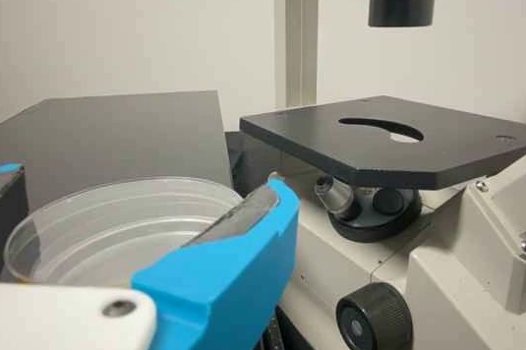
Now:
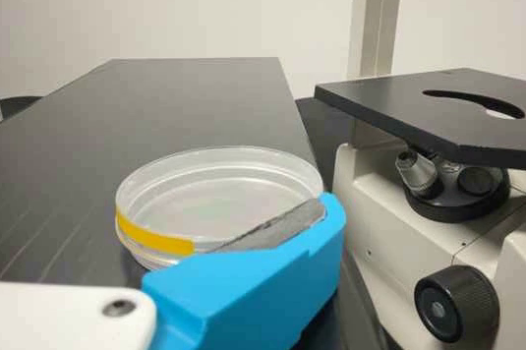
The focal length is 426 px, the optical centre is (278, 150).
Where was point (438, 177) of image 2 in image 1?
[354, 200]
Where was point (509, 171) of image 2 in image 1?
[419, 190]
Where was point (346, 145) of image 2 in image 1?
[275, 173]
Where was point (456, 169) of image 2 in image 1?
[372, 191]
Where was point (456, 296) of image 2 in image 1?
[370, 313]
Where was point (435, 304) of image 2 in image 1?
[353, 322]
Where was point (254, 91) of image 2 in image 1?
[185, 125]
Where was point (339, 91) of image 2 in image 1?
[261, 123]
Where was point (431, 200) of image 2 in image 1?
[350, 221]
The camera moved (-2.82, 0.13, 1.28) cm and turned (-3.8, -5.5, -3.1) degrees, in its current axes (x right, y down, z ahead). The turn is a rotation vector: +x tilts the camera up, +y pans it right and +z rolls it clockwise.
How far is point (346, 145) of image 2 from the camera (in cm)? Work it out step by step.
In image 1: (275, 173)
Lens distortion: small
Corrected for the turn = (275, 173) rotated by (3.8, 5.5, 3.1) degrees = (315, 146)
Parallax in x = 315 - 346 = -31 px
Pixels from centre = 315 - 278 = 37 px
Depth = (focal length * move right - pixels from centre * move ahead) / parallax = (426 * (-2.82) - 37 * 1.28) / (-31) = (-1201.32 - 47.36) / (-31) = -1248.68 / (-31) = 40.3 cm
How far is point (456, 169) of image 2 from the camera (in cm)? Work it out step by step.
In image 1: (372, 191)
Lens distortion: small
Corrected for the turn = (372, 191) rotated by (3.8, 5.5, 3.1) degrees = (414, 170)
Parallax in x = 414 - 456 = -42 px
Pixels from centre = 414 - 278 = 136 px
Depth = (focal length * move right - pixels from centre * move ahead) / parallax = (426 * (-2.82) - 136 * 1.28) / (-42) = (-1201.32 - 174.08) / (-42) = -1375.4 / (-42) = 32.7 cm
